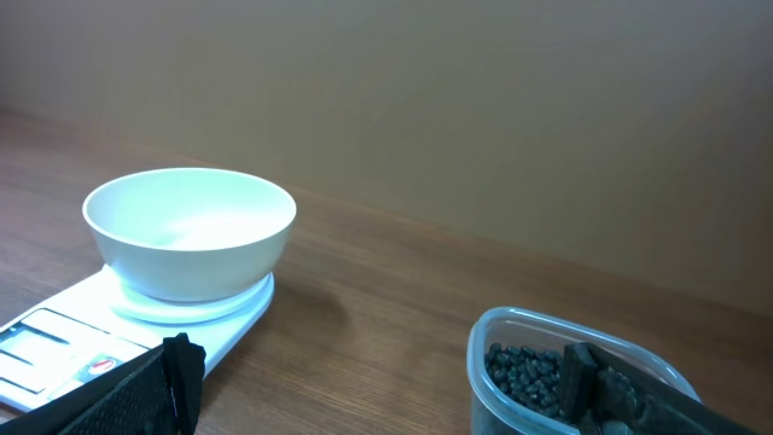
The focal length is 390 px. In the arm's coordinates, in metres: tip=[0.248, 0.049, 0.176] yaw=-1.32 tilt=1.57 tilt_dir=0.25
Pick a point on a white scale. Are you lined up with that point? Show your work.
White scale: pixel (98, 324)
Where the gripper would land if it went straight down: below the picture
Gap right in the picture ≈ -0.196 m
Gap up in the picture ≈ 0.167 m
Picture right, in the arm's axes = (cos(yaw), sin(yaw)) = (cos(-1.32), sin(-1.32)) = (0.248, -0.969)
Picture up, in the arm's axes = (-sin(yaw), cos(yaw)) = (0.969, 0.248)
Move = gap right × picture right + gap up × picture up = -0.196 × (0.248, -0.969) + 0.167 × (0.969, 0.248) = (0.113, 0.231) m
Target = tip + move = (0.248, 0.049) + (0.113, 0.231) = (0.361, 0.280) m
Distance to move = √(0.113² + 0.231²) = 0.257 m
Lined up (within 0.02 m)? 0.257 ≥ 0.02, so no
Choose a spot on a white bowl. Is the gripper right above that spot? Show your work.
White bowl: pixel (189, 224)
Where the gripper would land if it went straight down: below the picture
Gap right in the picture ≈ -0.182 m
Gap up in the picture ≈ 0.290 m
Picture right, in the arm's axes = (cos(yaw), sin(yaw)) = (cos(-1.32), sin(-1.32)) = (0.248, -0.969)
Picture up, in the arm's axes = (-sin(yaw), cos(yaw)) = (0.969, 0.248)
Move = gap right × picture right + gap up × picture up = -0.182 × (0.248, -0.969) + 0.290 × (0.969, 0.248) = (0.236, 0.248) m
Target = tip + move = (0.248, 0.049) + (0.236, 0.248) = (0.484, 0.297) m
Distance to move = √(0.236² + 0.248²) = 0.342 m
Lined up (within 0.02 m)? 0.342 ≥ 0.02, so no
